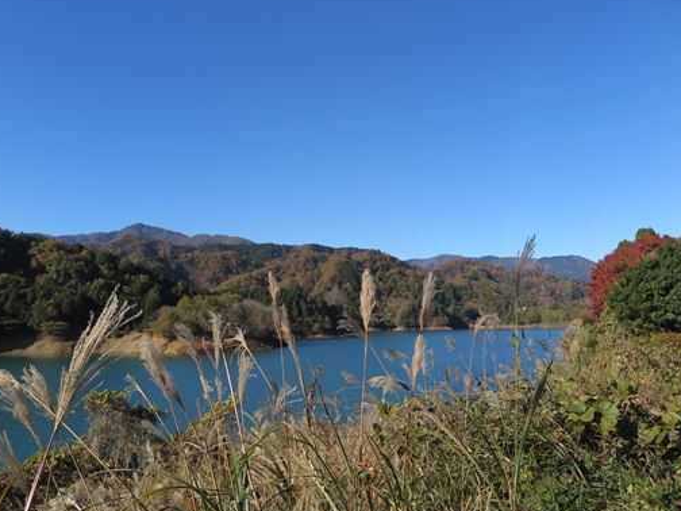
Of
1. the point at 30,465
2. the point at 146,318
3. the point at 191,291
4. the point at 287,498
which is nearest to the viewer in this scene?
the point at 287,498

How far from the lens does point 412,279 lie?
190 feet

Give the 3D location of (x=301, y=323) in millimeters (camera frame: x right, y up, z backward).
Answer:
(-3592, -6337, -55242)

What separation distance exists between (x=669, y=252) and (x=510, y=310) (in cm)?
1393

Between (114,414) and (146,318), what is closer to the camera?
(114,414)

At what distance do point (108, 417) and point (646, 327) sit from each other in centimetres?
1202

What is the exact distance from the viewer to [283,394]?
89.7 inches

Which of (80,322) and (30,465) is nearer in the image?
(30,465)

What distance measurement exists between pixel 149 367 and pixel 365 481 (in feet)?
2.49

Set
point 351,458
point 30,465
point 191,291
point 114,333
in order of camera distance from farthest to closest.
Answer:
point 191,291 → point 30,465 → point 351,458 → point 114,333

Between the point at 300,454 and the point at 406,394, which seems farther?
the point at 406,394

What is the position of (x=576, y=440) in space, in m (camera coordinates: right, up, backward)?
(1.15, -0.90, -2.96)

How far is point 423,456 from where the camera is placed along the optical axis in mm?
2118

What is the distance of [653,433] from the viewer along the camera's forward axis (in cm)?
278

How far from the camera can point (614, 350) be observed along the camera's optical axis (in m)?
6.63

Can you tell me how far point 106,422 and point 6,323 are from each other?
44.1 m

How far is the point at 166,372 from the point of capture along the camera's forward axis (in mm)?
1906

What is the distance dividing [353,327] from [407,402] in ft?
1.45

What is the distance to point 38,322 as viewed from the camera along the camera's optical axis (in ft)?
145

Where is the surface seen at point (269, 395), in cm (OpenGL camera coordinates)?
(-30, -60, -253)

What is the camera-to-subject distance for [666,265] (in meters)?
14.2

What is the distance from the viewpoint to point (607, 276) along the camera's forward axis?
22.0 m

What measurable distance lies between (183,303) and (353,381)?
150 ft
